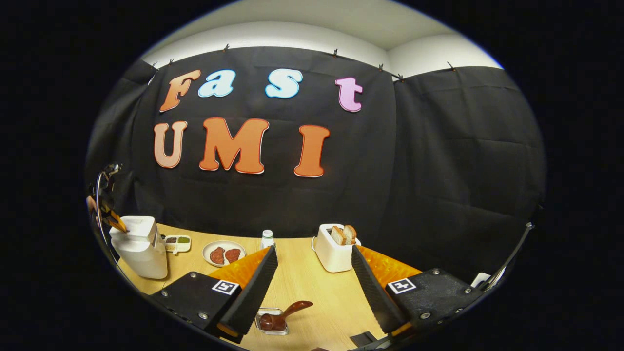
Is it the spot at (383, 100) or the spot at (283, 116) that's farther from the camera?
The spot at (383, 100)
I want to know how far the spot at (225, 135) is from the camera. Measure in inches.
Roughly 26.5 inches
How much is the distance from the spot at (383, 100) to the spot at (214, 235) (inches)?
Roughly 55.9 inches
Figure out whether the spot at (373, 163) or the spot at (237, 171) is nearer the camera.
The spot at (237, 171)
How far away does the spot at (197, 233) sit from the point where this was shot (inches)?
Roughly 25.2 inches
The spot at (197, 233) and the spot at (283, 116): distance (inches)?
Roughly 34.4 inches
